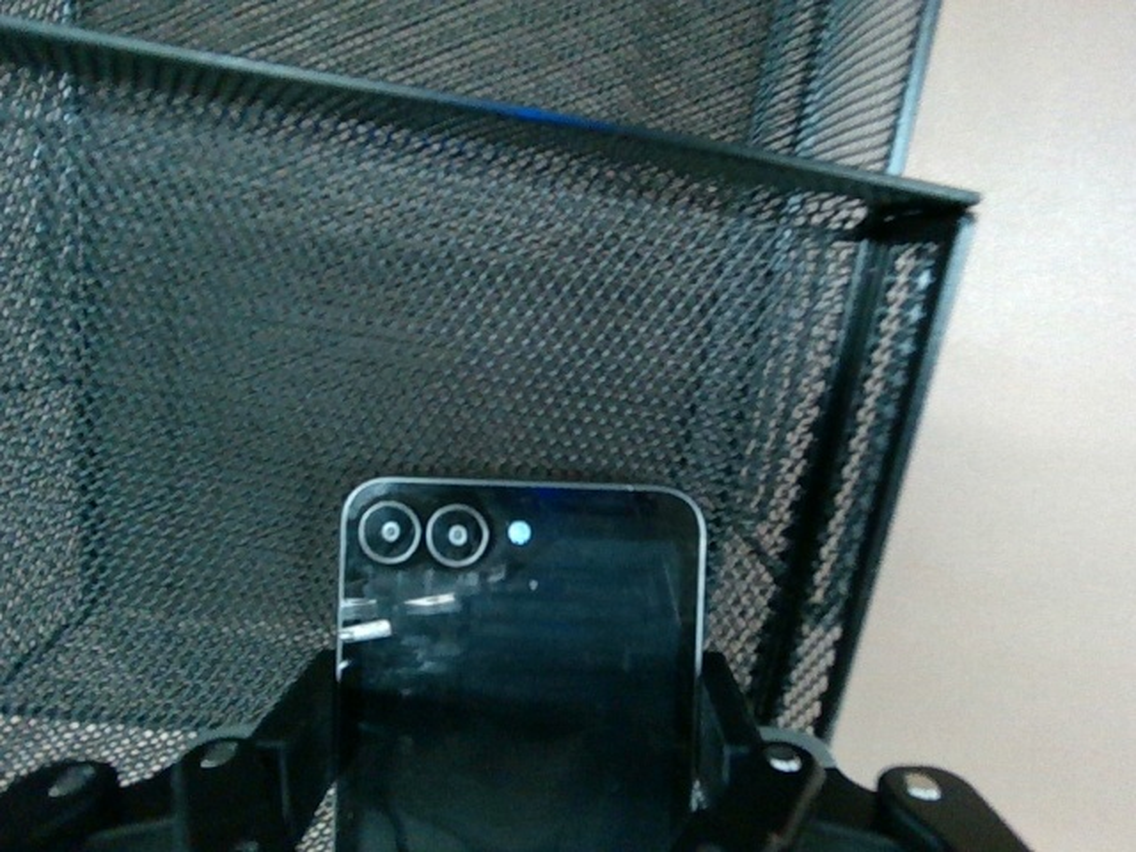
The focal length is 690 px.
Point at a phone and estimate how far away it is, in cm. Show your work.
Pixel: (522, 620)
Endpoints: (338, 664), (697, 675)
Size in the image = √((697 − 338)² + (675 − 664)²) = 359 px
True size ≈ 7.4 cm
Depth = focal length × true size ÷ size in the image = 690 × 7.4 ÷ 359 = 14.2 cm
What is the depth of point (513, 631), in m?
0.140
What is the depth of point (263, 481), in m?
0.271
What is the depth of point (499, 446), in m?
0.271
